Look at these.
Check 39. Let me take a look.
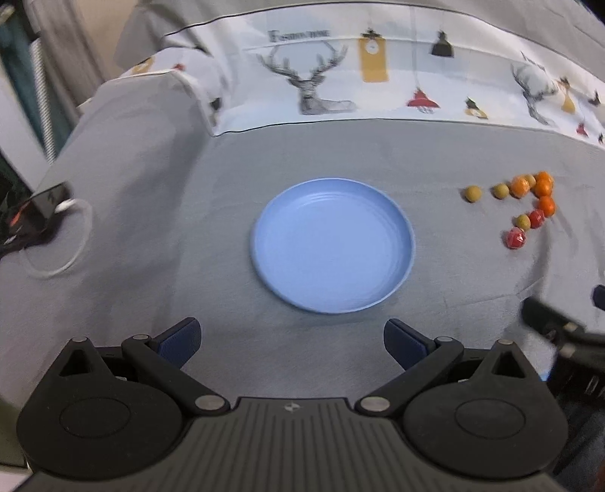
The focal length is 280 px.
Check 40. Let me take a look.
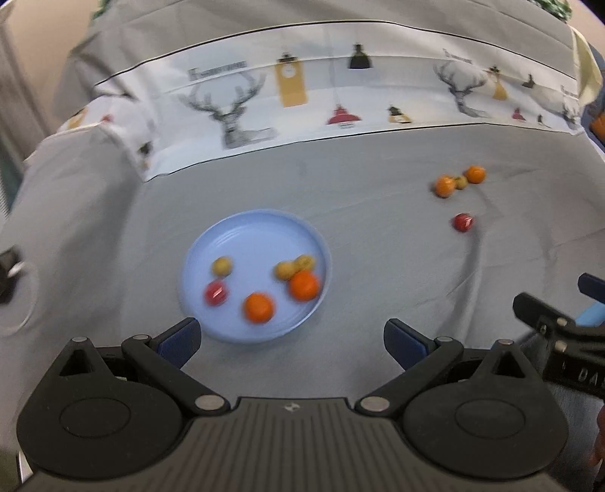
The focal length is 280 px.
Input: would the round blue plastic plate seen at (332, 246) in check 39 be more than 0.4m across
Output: No
